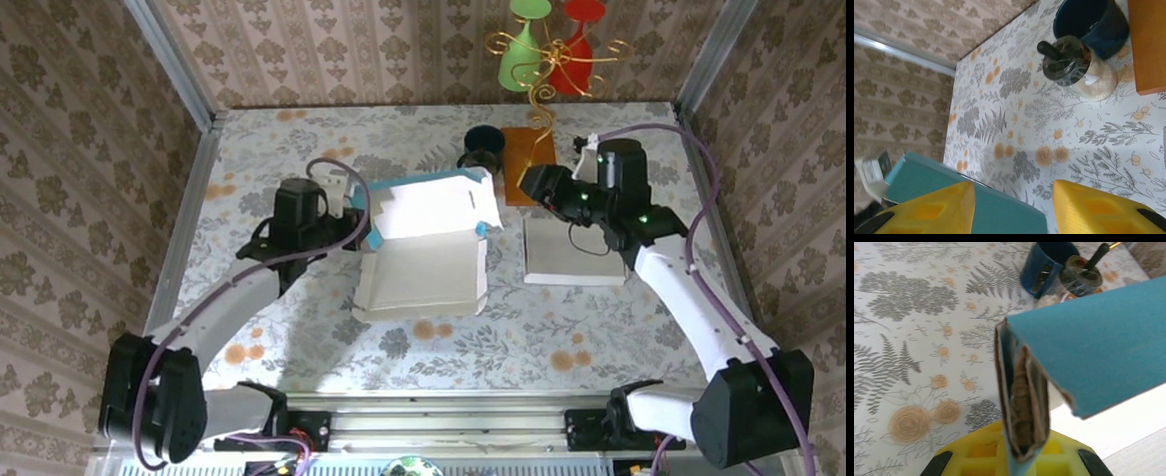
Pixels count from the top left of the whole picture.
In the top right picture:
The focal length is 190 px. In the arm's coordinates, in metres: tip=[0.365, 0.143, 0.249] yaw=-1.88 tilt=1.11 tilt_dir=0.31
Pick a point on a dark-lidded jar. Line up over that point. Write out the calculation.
Dark-lidded jar: pixel (1073, 63)
Where the gripper would land: (1154, 188)
Error right in the image ≈ -0.021 m
Error up in the image ≈ 0.144 m
Image right, in the arm's axes = (cos(yaw), sin(yaw)) = (cos(-1.88), sin(-1.88)) = (-0.304, -0.953)
Image up, in the arm's axes = (-sin(yaw), cos(yaw)) = (0.953, -0.304)
Move = error right · image right + error up · image up = -0.021 · (-0.304, -0.953) + 0.144 · (0.953, -0.304) = (0.144, -0.024) m
Goal = tip + move = (0.365, 0.143) + (0.144, -0.024) = (0.509, 0.119) m
Distance to move = √(0.144² + (-0.024)²) = 0.146 m
Already lined up (within 0.02 m)? 0.146 ≥ 0.02, so no
